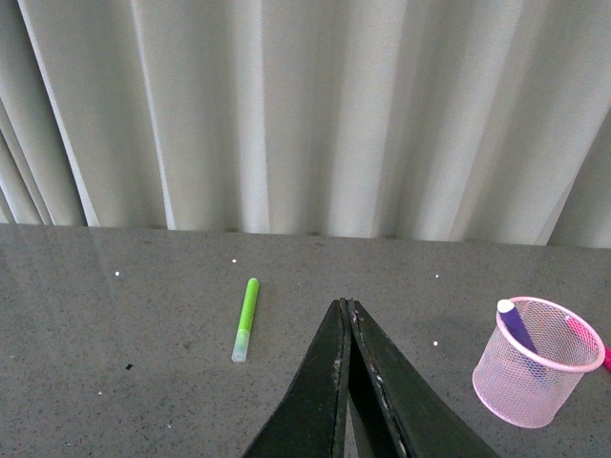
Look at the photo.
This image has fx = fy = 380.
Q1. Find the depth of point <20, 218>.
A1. 25.2in from the camera.

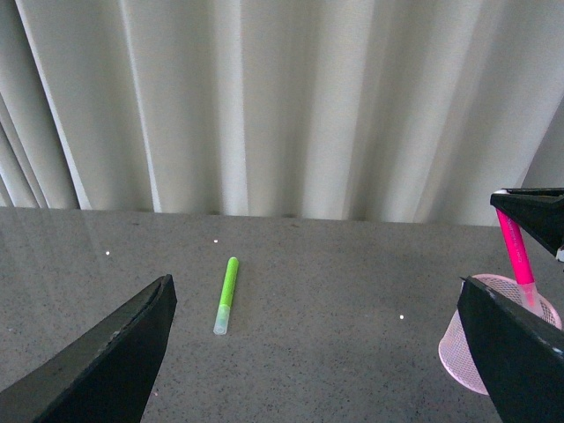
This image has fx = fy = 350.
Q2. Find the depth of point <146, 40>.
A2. 19.2in from the camera.

